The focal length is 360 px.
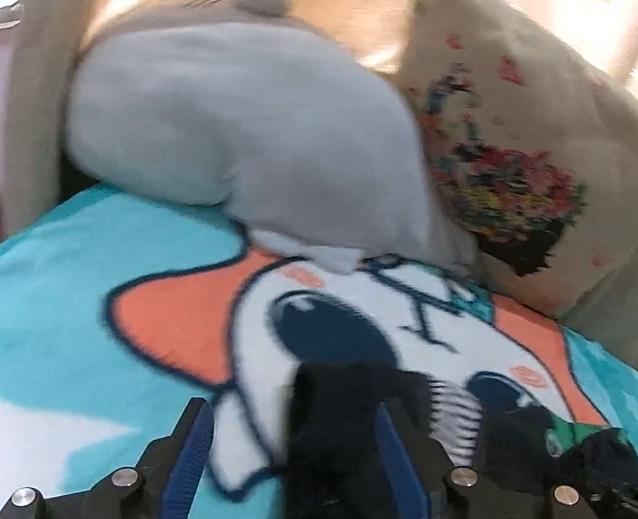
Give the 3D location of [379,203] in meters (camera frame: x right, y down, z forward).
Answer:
(0.054, -0.050, 0.318)

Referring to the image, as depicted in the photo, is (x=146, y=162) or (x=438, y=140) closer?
(x=146, y=162)

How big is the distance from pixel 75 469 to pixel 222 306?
144 mm

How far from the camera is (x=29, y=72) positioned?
224mm

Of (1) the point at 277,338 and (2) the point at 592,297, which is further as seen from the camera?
(2) the point at 592,297

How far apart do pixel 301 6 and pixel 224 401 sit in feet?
1.442

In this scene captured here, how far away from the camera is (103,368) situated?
0.164 metres

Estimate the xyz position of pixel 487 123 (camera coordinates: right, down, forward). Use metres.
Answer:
(0.153, -0.127, 0.291)

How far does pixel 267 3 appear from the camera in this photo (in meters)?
0.275

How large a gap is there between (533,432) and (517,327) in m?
0.178

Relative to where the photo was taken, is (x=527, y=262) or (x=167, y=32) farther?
(x=527, y=262)

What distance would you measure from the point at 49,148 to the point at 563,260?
557 millimetres

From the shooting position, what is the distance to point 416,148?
0.320m

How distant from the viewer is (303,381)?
0.169m

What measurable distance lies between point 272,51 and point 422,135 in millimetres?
164

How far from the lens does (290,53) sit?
0.269 metres

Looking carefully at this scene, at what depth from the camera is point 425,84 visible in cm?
30.9

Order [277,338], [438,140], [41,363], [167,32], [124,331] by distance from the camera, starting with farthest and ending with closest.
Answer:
1. [438,140]
2. [167,32]
3. [277,338]
4. [124,331]
5. [41,363]

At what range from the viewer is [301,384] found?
17.0 centimetres

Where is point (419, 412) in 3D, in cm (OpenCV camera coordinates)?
(5.5, 8.0, 17.8)

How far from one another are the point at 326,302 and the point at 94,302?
17.2 cm

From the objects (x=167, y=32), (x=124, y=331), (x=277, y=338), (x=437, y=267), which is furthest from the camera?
(x=437, y=267)

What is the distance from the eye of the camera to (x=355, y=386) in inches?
6.59
